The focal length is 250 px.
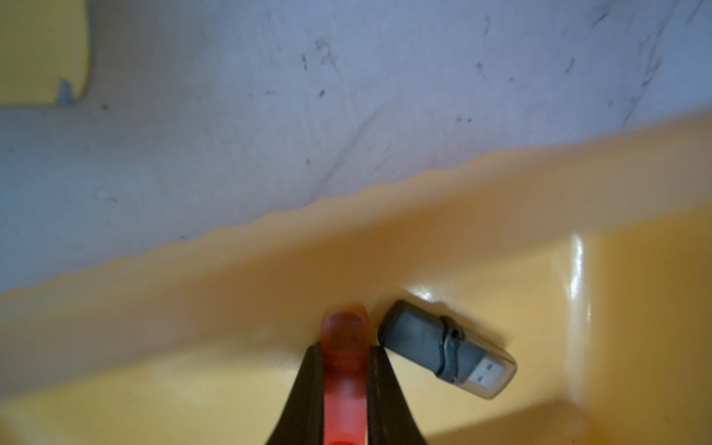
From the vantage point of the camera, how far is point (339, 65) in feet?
0.238

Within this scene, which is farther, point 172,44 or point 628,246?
point 628,246

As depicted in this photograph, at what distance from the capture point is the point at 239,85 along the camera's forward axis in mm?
72

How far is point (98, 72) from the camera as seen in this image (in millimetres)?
69

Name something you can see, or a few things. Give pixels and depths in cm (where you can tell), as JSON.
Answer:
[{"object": "black drive", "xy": [443, 346], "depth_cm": 9.2}, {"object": "red drive", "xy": [344, 323]}]

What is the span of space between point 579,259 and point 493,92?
6.7 centimetres

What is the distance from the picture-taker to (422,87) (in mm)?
76

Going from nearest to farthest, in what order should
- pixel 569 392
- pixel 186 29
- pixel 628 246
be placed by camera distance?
pixel 186 29
pixel 628 246
pixel 569 392

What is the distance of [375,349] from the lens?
3.44 inches

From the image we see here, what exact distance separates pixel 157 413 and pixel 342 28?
0.145 meters

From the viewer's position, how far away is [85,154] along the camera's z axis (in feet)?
0.244

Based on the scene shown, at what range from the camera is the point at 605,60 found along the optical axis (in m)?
0.077

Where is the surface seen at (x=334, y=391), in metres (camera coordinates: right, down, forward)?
(-0.005, 0.047, 0.072)

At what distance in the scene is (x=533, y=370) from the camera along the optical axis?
0.106 metres

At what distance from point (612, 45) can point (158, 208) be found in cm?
14.9

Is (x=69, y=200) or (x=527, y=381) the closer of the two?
(x=69, y=200)

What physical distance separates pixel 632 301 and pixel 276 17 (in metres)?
0.150

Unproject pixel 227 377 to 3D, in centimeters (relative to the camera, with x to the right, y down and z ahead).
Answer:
(-4.8, 5.8, 9.7)
